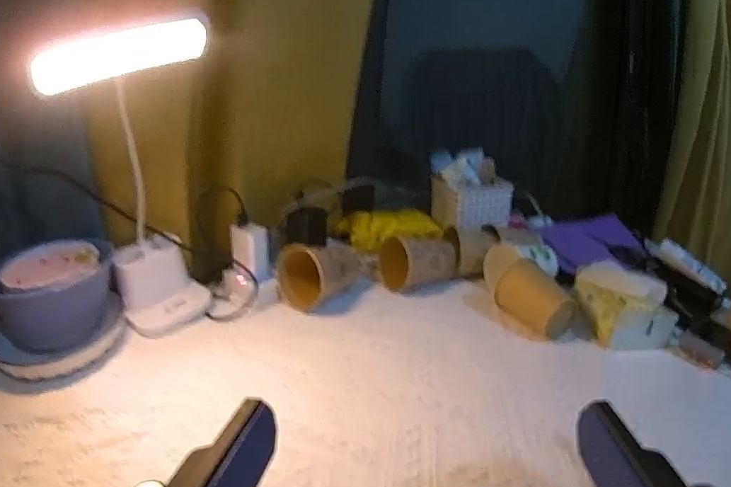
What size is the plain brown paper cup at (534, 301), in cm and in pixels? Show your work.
Actual size ≈ 9.6 cm
Edge pixels: (504, 272), (566, 331)
Size in the image = √((566 − 504)² + (331 − 272)²) = 86 px
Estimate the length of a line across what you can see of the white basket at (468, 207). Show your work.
Actual size ≈ 12.1 cm
Edge pixels: (431, 202), (511, 205)
Size in the image = √((511 − 431)² + (205 − 202)²) = 80 px
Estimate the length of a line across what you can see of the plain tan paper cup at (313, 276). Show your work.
Actual size ≈ 9.9 cm
Edge pixels: (277, 279), (359, 274)
Size in the image = √((359 − 277)² + (279 − 274)²) = 82 px
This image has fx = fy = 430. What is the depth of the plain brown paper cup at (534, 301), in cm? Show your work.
Depth = focal length × actual size / size in the image = 430 × 9.6 / 86 = 48.0 cm
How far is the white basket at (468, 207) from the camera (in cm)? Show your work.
Depth = focal length × actual size / size in the image = 430 × 12.1 / 80 = 65.0 cm
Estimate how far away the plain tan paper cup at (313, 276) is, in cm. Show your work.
Depth = focal length × actual size / size in the image = 430 × 9.9 / 82 = 51.9 cm
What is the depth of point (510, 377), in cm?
40.1
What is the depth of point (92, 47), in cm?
21.0
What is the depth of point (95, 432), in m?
0.260
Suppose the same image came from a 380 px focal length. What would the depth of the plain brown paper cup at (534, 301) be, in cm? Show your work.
Depth = focal length × actual size / size in the image = 380 × 9.6 / 86 = 42.4 cm
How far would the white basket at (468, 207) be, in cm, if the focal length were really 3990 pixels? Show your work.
Depth = focal length × actual size / size in the image = 3990 × 12.1 / 80 = 603.5 cm
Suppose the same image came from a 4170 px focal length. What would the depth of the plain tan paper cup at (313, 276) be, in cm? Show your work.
Depth = focal length × actual size / size in the image = 4170 × 9.9 / 82 = 503.5 cm
